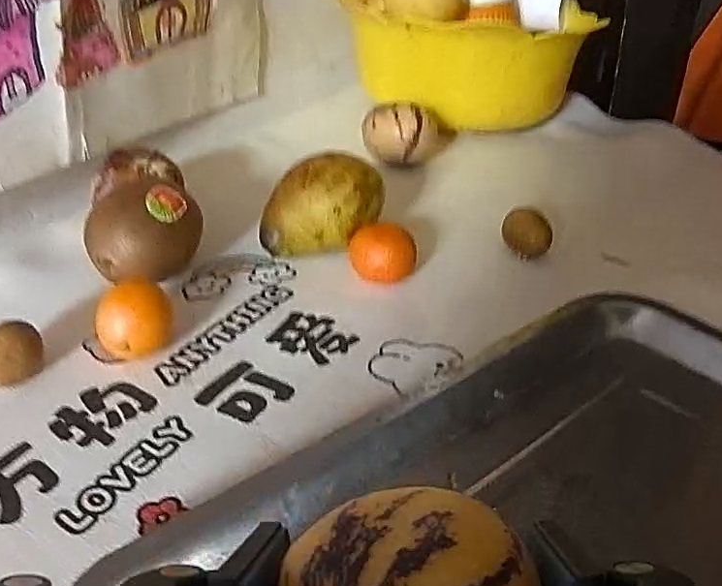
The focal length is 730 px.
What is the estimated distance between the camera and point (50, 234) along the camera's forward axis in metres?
0.398

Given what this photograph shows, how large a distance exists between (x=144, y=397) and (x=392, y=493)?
183 mm

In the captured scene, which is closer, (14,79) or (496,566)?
(496,566)

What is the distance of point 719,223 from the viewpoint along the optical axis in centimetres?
45.1

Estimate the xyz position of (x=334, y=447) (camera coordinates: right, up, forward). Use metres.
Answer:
(-0.009, -0.054, 0.246)

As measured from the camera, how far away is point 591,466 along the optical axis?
0.258m

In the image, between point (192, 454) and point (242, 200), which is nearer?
point (192, 454)

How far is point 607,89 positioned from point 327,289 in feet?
2.063

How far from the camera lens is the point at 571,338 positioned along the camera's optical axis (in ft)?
1.044

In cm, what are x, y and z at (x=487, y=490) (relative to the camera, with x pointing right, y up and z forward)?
(4.5, -7.1, 24.8)

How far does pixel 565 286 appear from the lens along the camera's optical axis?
0.371 metres

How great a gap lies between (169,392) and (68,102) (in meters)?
0.207

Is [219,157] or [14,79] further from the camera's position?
[219,157]

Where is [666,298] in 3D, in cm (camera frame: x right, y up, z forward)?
(16.3, -0.1, 36.2)

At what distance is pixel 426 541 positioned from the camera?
11.2 cm

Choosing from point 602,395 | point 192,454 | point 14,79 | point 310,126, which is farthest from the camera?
point 310,126

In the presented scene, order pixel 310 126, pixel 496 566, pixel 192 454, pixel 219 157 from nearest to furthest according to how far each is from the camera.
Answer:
pixel 496 566 < pixel 192 454 < pixel 219 157 < pixel 310 126

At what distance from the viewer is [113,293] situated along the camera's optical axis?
0.971 ft

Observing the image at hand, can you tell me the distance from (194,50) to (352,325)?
25.6cm

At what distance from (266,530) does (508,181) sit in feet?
1.279

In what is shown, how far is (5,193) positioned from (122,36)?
0.120 m

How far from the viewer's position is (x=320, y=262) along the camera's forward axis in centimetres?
38.1

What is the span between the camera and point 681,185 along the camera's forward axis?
0.501 meters
